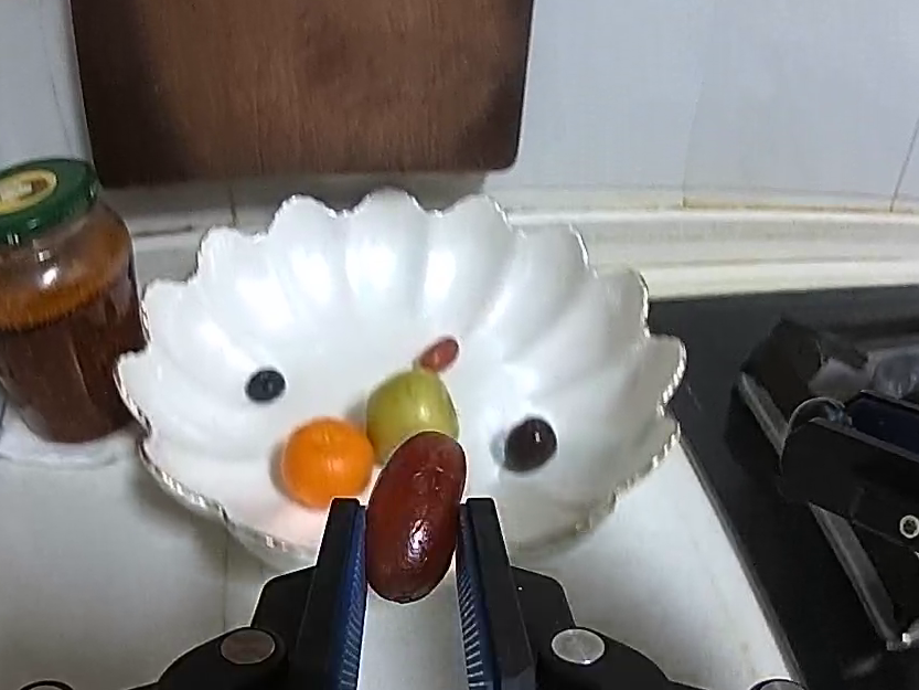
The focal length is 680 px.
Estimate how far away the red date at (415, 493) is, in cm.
12.4
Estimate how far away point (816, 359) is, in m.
0.35
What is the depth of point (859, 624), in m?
0.26
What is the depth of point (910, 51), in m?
0.42
